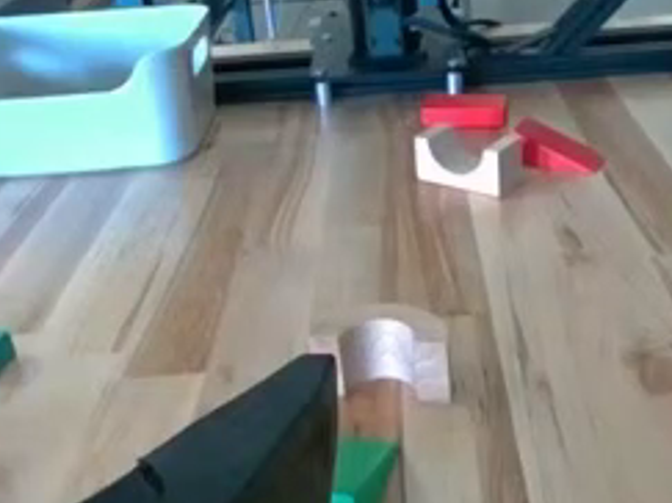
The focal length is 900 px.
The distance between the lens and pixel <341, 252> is 50.5 cm.
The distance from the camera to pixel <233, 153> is 65.6 cm.
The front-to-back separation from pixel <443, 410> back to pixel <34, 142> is 27.0 cm.
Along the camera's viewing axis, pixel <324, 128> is 68.4 cm out.
